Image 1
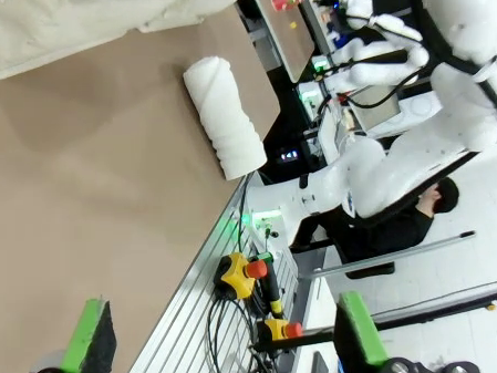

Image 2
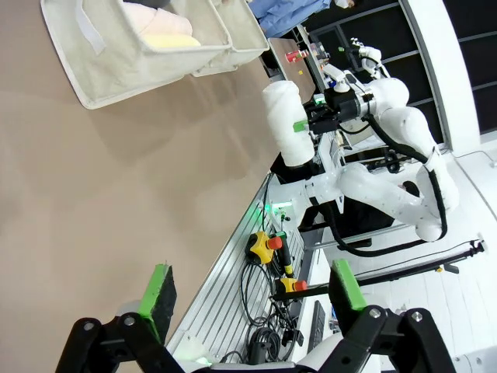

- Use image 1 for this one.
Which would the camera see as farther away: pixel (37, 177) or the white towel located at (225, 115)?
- The white towel located at (225, 115).
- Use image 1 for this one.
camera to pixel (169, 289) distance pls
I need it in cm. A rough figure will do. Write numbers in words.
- Forty-nine centimetres.
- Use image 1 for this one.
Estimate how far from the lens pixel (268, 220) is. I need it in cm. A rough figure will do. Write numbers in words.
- One hundred nine centimetres.
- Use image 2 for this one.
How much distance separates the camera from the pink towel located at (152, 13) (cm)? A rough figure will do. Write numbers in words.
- Thirty-nine centimetres.
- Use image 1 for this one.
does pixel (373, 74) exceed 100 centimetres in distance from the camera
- Yes.
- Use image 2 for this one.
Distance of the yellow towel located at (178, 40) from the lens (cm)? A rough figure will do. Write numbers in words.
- Forty-three centimetres.
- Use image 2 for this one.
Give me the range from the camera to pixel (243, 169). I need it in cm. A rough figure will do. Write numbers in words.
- Sixty-nine centimetres.
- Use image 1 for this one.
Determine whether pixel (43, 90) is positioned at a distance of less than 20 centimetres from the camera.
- No.
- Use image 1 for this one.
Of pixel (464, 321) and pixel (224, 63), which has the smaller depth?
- Pixel (224, 63).
